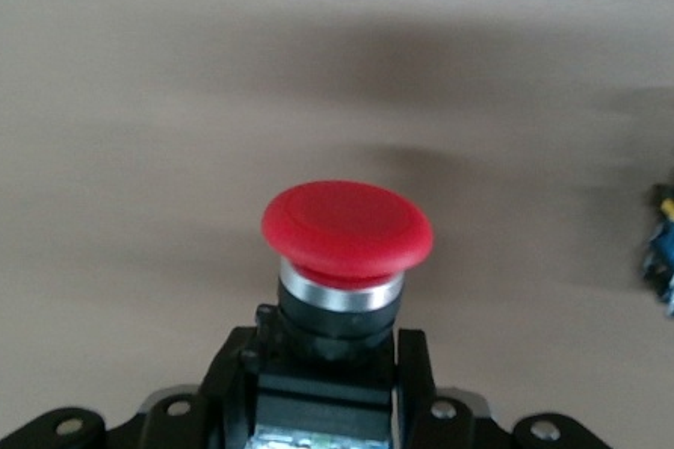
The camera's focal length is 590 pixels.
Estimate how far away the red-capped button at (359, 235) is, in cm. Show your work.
Physical span ≈ 3.8 cm
Edge pixels: (265, 235), (431, 235)
Span in the image = 431 - 265 = 166 px
Distance = focal length * physical span / span in the image = 590 * 3.8 / 166 = 13.5 cm
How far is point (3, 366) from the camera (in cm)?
27.3
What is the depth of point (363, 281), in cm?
12.7
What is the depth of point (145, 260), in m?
0.251
